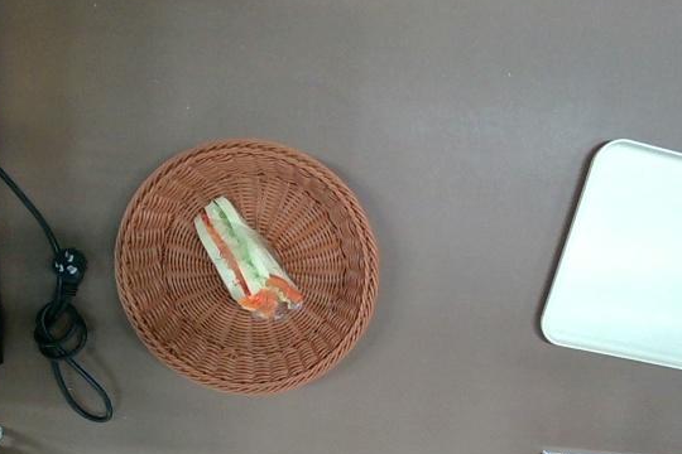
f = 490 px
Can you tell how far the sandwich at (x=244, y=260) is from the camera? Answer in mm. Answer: Depth: 535 mm.
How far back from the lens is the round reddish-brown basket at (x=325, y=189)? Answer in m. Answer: Approximately 0.542 m.
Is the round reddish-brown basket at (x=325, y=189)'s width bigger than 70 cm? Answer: No.
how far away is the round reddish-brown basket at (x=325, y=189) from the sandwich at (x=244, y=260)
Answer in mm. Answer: Around 118 mm.
